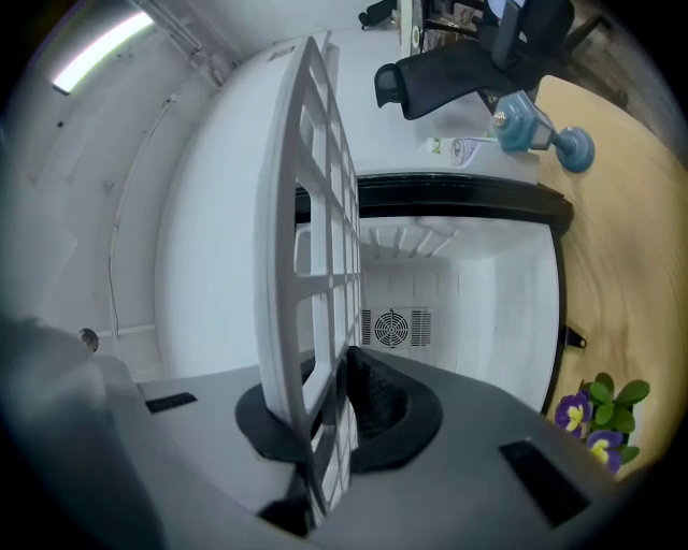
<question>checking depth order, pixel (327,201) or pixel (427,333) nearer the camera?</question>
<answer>Pixel (327,201).</answer>
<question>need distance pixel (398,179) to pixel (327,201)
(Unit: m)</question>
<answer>0.136 m.</answer>
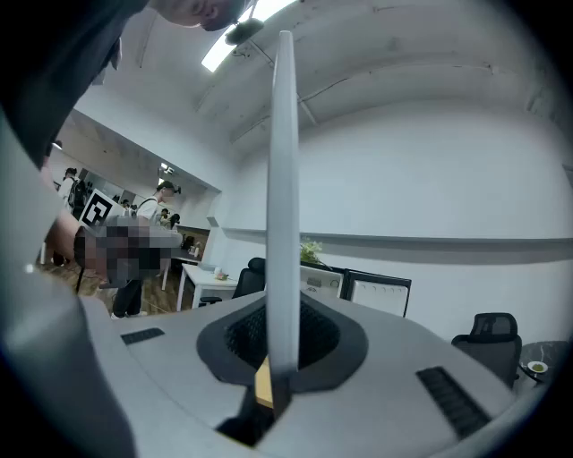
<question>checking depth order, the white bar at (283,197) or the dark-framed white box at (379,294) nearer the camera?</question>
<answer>The white bar.</answer>
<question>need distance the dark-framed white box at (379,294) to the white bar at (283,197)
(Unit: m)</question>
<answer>0.596 m.</answer>
